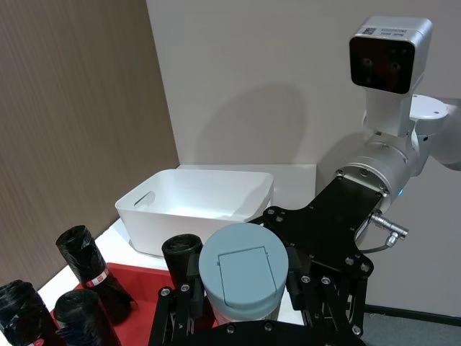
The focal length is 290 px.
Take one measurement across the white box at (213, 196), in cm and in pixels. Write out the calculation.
Real size ≈ 32.8 cm
Opposite edges: (124, 224), (273, 179)
Size in pixels = √((273 - 124)² + (224 - 179)²) = 156 px
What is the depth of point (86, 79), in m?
0.642
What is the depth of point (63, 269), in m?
0.583
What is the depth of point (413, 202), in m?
0.928
